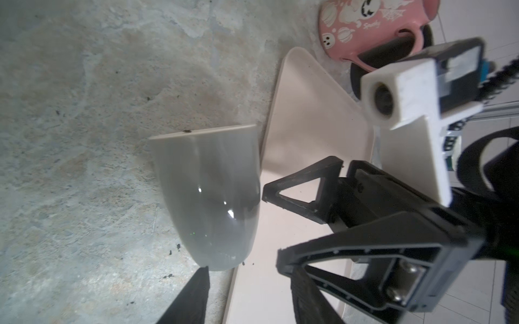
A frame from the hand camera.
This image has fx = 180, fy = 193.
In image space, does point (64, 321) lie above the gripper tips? No.
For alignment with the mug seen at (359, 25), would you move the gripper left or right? Right.
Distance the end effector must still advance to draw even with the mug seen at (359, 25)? Around 23.1cm.
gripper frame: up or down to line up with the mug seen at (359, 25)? Up.
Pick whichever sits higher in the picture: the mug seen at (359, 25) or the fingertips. The mug seen at (359, 25).
